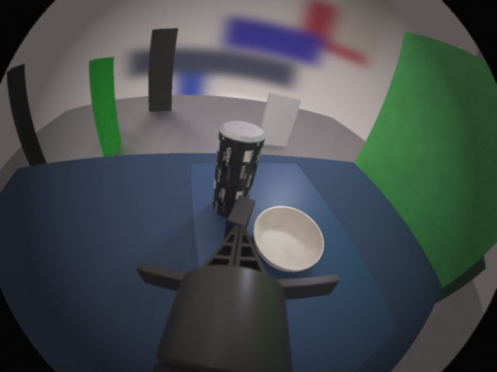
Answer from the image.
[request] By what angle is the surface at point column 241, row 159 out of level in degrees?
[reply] 90
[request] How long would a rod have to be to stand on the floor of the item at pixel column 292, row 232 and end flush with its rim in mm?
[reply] 26
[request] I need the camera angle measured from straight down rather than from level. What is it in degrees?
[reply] 50
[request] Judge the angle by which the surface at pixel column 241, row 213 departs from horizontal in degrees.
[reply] 0
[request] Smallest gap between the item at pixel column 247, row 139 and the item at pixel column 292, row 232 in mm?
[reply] 26
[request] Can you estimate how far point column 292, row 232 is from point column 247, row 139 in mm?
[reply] 159
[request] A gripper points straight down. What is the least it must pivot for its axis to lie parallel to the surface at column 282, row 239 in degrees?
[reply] 90
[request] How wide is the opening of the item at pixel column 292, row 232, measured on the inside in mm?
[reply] 97
